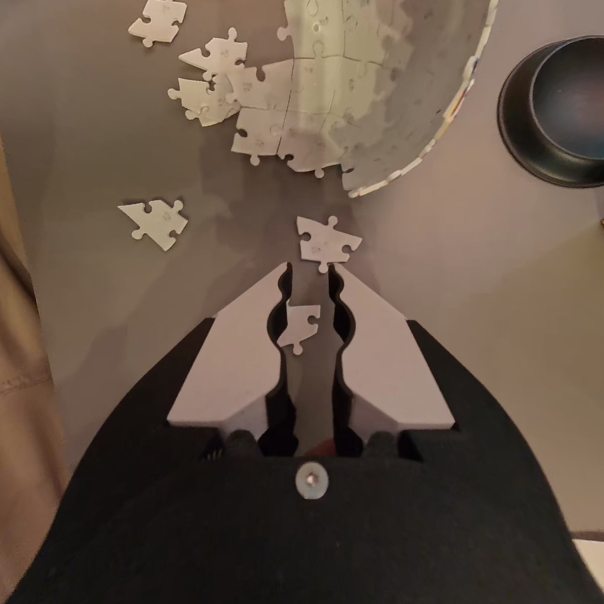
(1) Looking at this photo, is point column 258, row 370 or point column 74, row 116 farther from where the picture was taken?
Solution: Point column 74, row 116 is the farther one.
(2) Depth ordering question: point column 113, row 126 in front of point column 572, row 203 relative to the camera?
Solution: No.
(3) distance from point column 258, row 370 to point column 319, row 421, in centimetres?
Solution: Approximately 10.2 cm.
